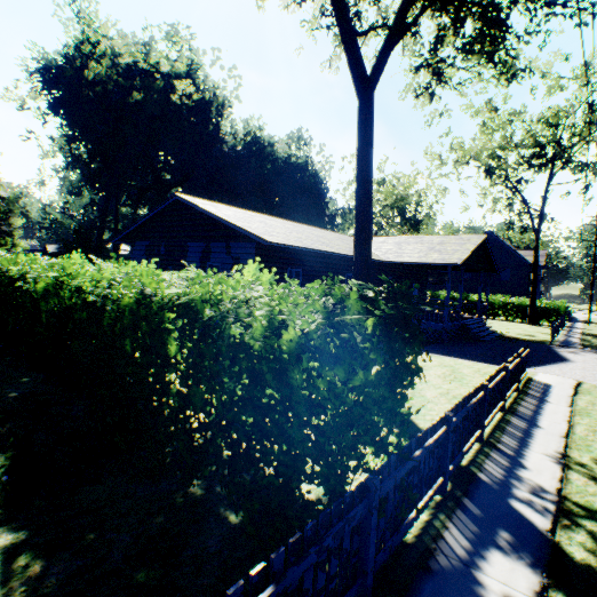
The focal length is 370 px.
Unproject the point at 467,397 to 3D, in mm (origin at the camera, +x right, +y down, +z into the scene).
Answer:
(3144, 1827, 6688)

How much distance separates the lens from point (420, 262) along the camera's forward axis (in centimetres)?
2022

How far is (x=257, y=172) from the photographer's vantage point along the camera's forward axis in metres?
50.3

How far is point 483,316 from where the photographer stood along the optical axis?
2695cm

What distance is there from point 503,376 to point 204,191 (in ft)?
164

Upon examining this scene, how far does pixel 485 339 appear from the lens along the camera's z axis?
2161cm

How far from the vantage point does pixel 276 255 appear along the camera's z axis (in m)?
16.2

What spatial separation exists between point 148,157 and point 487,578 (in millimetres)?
53062

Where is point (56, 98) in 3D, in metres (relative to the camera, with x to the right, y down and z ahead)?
(-25.46, -21.20, 39.69)

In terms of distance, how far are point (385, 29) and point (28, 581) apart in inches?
583

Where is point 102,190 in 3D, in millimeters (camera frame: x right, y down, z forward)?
(-28304, -15833, 54609)

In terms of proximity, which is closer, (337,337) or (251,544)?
(337,337)

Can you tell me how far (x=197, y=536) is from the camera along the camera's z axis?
4726 mm

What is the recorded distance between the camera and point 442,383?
12027 millimetres

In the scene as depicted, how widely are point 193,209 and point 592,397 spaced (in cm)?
1746

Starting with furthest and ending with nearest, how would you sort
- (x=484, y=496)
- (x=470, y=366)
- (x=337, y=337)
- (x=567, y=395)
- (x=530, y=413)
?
(x=470, y=366), (x=567, y=395), (x=530, y=413), (x=484, y=496), (x=337, y=337)

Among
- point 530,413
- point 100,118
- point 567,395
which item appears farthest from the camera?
point 100,118

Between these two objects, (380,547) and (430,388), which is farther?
(430,388)

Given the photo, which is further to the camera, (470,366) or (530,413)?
(470,366)

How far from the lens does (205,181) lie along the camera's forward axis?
52480mm

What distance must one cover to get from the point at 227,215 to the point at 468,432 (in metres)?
13.2

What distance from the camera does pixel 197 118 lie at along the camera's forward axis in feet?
148

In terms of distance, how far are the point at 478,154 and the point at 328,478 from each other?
36.1 m
